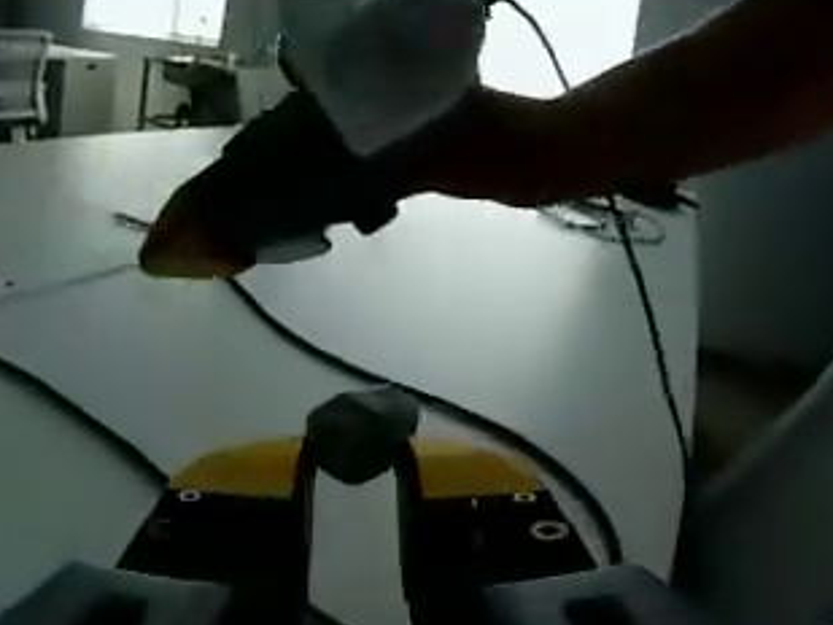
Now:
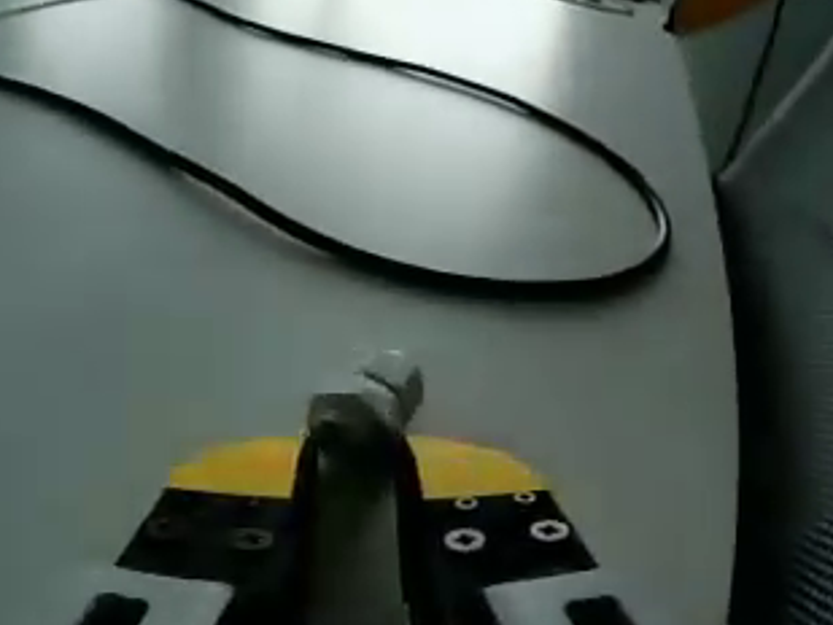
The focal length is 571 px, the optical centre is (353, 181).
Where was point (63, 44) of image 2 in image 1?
[119, 351]
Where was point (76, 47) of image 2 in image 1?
[131, 358]
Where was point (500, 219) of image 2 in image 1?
hidden
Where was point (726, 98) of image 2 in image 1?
[759, 280]
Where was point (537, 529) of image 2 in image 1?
on the gripper
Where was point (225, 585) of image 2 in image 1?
on the gripper
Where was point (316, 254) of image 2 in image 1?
out of view
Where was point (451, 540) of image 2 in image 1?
on the gripper
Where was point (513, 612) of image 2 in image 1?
on the gripper
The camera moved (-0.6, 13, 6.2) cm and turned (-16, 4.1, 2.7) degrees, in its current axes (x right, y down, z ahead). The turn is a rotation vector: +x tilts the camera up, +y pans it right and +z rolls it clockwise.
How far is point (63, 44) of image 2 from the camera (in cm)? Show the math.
In image 1: (119, 351)
Lens distortion: too large to triangulate
Estimated depth ~ 37.6 cm
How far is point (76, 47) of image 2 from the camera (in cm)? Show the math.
In image 1: (131, 358)
Lens distortion: too large to triangulate
Estimated depth ~ 37.2 cm
